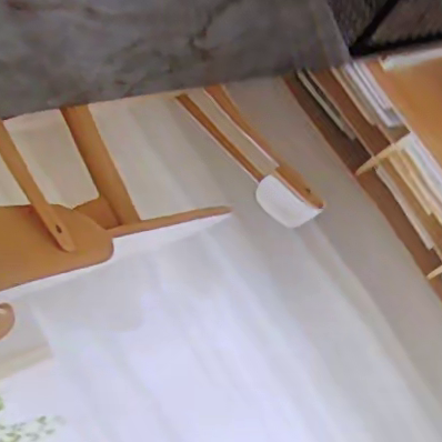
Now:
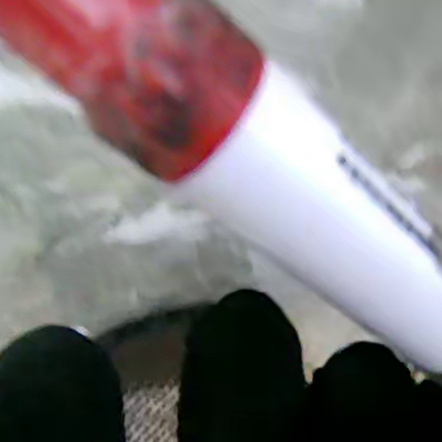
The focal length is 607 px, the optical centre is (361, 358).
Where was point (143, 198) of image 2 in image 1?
out of view
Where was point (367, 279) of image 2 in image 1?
out of view
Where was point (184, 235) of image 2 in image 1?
out of view
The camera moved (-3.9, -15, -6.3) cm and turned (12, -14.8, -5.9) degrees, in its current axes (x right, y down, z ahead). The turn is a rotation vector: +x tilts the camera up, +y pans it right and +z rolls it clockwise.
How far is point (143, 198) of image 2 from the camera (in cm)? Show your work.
Same point in image 1: out of view, so can't triangulate
Estimated depth ≈ 14.5 cm
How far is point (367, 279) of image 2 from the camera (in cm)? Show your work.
Same point in image 1: out of view, so can't triangulate
Estimated depth ≈ 7.3 cm
